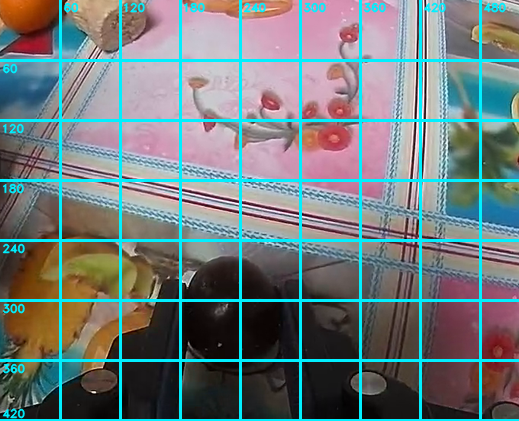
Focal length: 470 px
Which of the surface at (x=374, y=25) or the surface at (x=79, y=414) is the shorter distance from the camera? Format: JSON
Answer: {"result": "surface at (x=79, y=414)"}
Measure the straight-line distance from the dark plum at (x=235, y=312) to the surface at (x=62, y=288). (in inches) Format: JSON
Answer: {"result_in": 2.7}
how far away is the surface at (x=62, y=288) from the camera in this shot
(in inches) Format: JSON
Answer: {"result_in": 5.6}
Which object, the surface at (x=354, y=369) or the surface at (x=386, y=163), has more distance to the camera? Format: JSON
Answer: {"result": "surface at (x=386, y=163)"}
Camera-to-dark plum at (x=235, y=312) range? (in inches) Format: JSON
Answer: {"result_in": 4.2}
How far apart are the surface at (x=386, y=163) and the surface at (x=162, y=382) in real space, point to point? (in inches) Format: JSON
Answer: {"result_in": 4.4}
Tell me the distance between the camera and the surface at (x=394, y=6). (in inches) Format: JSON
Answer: {"result_in": 7.9}
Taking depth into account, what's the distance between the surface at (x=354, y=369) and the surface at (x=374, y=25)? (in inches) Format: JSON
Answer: {"result_in": 6.3}
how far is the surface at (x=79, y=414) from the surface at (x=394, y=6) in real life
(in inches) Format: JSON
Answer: {"result_in": 8.1}
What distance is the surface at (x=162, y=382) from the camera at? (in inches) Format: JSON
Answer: {"result_in": 3.1}
